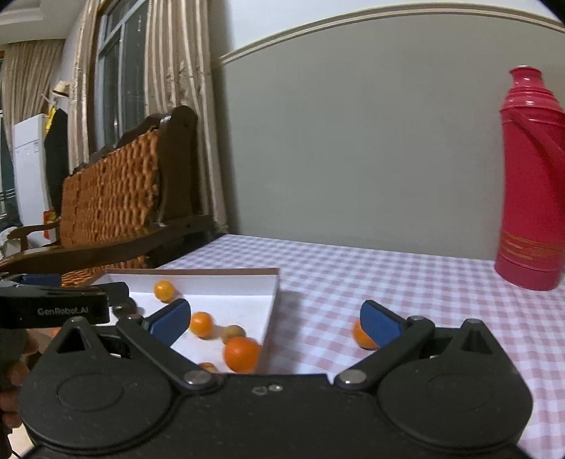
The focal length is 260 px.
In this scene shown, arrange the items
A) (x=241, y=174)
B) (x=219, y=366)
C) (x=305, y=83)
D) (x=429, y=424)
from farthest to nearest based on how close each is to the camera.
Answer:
(x=241, y=174) > (x=305, y=83) > (x=219, y=366) > (x=429, y=424)

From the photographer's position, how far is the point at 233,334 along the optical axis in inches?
10.40

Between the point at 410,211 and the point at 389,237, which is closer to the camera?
the point at 410,211

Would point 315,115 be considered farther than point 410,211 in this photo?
Yes

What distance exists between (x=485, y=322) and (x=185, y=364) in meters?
0.347

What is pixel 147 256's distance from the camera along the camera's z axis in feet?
2.074

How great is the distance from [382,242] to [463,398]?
0.552 metres

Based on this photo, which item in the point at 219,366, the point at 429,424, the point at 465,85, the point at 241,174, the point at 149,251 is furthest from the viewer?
the point at 241,174

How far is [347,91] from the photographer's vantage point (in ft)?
1.658

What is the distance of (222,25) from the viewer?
25.61 inches

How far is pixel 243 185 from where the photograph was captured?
747 millimetres

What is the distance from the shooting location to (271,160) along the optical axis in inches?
26.41

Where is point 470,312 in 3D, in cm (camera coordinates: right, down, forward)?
(25.8, 9.8, 26.9)

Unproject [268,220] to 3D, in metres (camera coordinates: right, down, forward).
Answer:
(-0.020, -0.051, 0.726)

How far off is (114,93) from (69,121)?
46.6cm

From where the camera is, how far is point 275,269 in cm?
37.7

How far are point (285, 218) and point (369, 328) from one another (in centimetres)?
58.2

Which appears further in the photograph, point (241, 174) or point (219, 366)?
point (241, 174)

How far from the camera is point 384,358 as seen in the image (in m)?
0.063

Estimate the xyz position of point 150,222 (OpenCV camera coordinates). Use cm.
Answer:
(-34.6, -4.5, 67.0)

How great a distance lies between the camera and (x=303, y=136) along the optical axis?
1.962 feet

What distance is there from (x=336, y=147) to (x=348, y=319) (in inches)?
15.63

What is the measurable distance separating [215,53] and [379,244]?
759 mm
